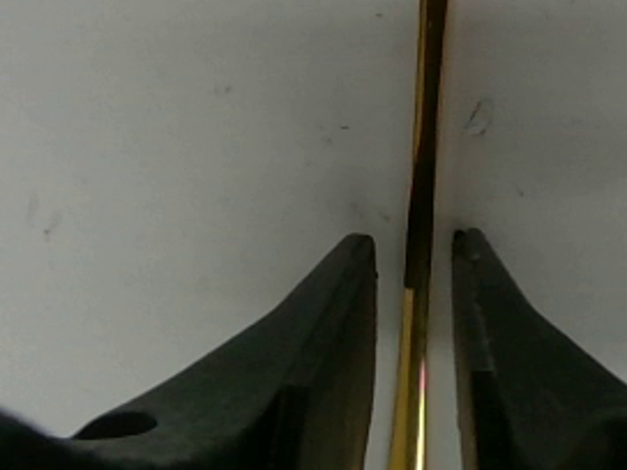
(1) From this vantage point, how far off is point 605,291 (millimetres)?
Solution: 145
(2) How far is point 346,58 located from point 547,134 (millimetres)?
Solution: 34
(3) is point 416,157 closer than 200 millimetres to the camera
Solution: yes
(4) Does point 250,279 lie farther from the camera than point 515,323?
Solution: yes
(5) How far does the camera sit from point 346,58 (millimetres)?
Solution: 143
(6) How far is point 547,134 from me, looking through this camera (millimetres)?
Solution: 137
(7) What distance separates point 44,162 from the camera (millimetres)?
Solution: 171
